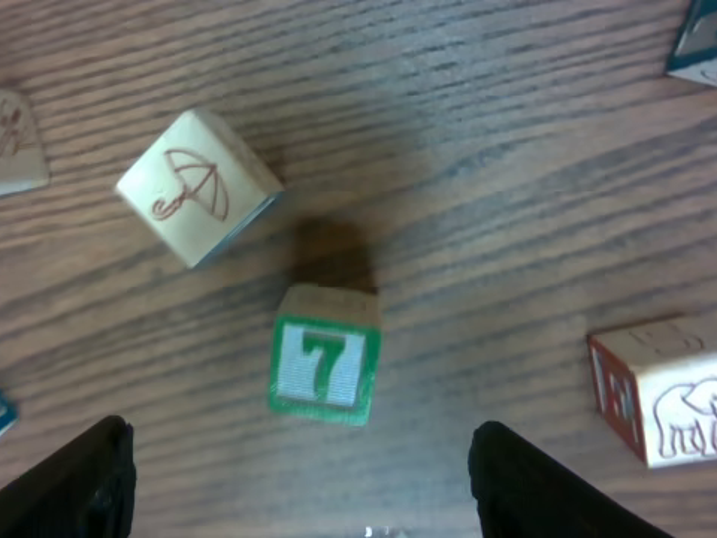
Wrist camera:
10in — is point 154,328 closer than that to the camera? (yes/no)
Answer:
Yes.
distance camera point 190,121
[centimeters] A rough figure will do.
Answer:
I'd estimate 12cm.
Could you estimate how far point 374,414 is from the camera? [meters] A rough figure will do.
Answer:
Point 374,414 sits about 0.17m away.
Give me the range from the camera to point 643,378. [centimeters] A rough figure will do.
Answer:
13cm or so.
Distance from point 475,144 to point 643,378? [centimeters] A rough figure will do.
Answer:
It comes to 8cm.
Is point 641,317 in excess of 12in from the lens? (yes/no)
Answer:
No.
